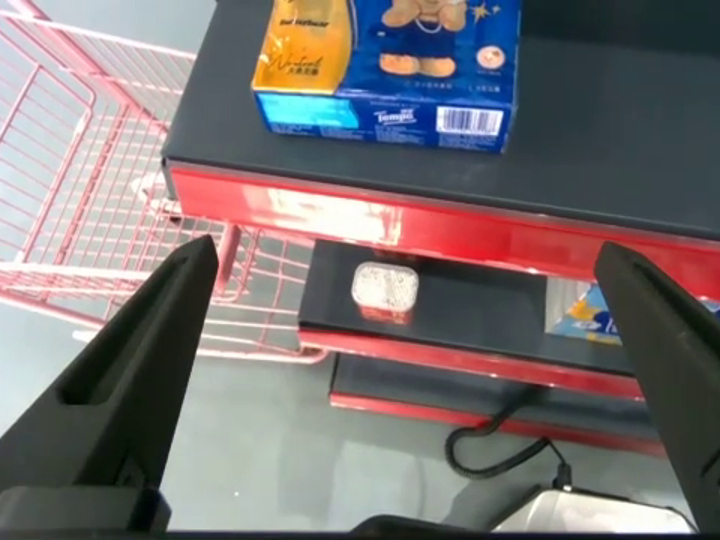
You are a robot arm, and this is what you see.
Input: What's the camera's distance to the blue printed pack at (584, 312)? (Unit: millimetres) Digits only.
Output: 602
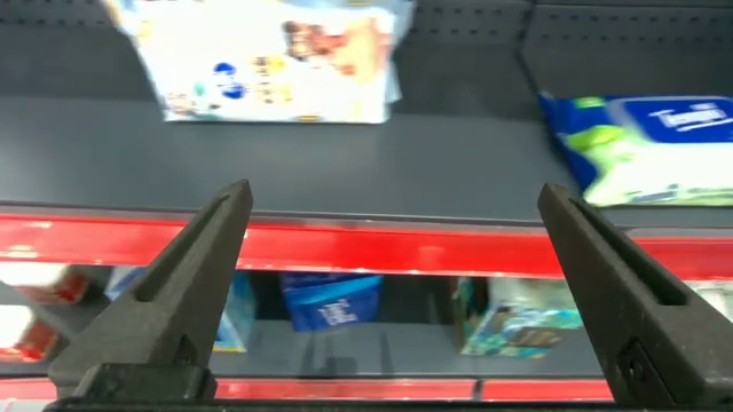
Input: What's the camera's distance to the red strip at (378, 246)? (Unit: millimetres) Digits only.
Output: 300
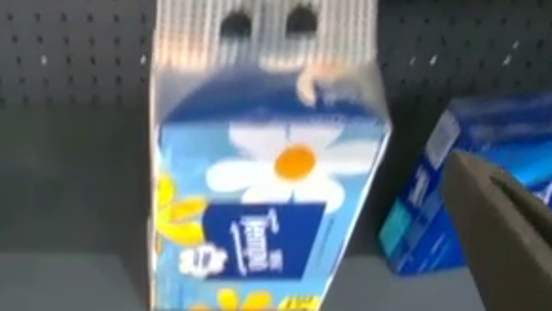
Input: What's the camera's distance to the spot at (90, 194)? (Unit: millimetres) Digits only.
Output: 561
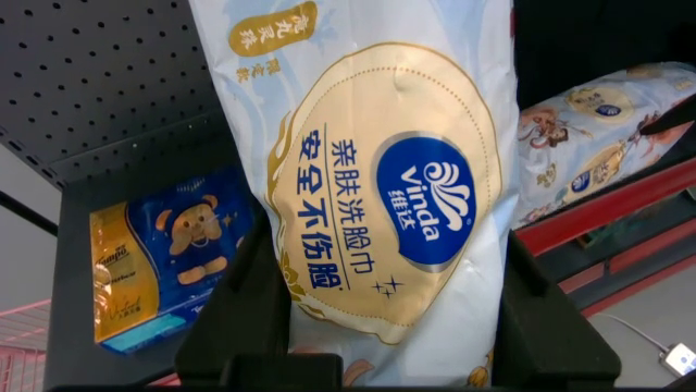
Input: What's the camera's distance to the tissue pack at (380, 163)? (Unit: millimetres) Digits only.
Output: 76
